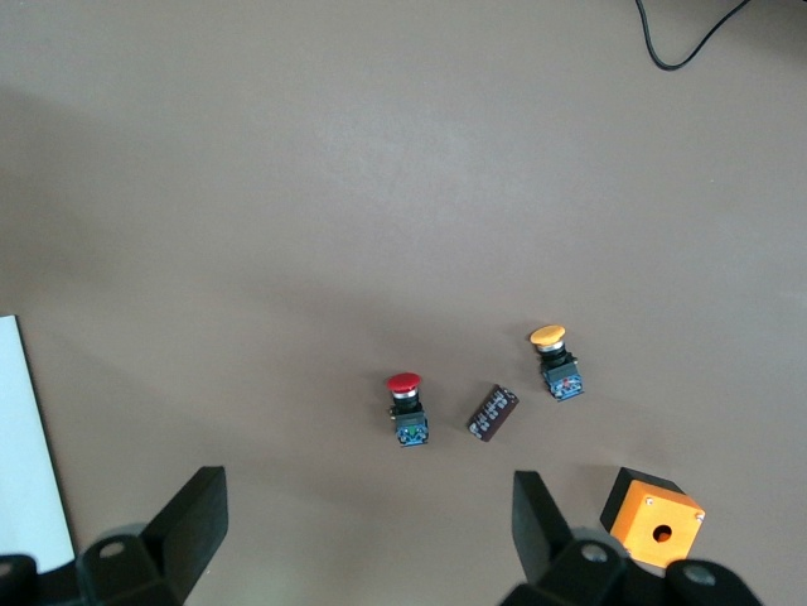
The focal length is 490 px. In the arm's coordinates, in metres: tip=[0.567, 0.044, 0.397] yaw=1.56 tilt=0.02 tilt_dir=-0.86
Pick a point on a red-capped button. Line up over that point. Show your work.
Red-capped button: pixel (401, 384)
Where the gripper would land: (399, 311)
Offset right in the picture ≈ 0.002 m
Offset up in the picture ≈ -0.078 m
Picture right, in the arm's axes = (cos(yaw), sin(yaw)) = (cos(1.56), sin(1.56)) = (0.011, 1.000)
Picture up, in the arm's axes = (-sin(yaw), cos(yaw)) = (-1.000, 0.011)
Move = offset right × picture right + offset up × picture up = 0.002 × (0.011, 1.000) + (-0.078) × (-1.000, 0.011) = (0.078, 0.001) m
New position = tip + move = (0.567, 0.044) + (0.078, 0.001) = (0.645, 0.045) m
Length of the move = √(0.078² + 0.001²) = 0.078 m
Lined up before the move (within 0.02 m)? 0.078 ≥ 0.02, so no
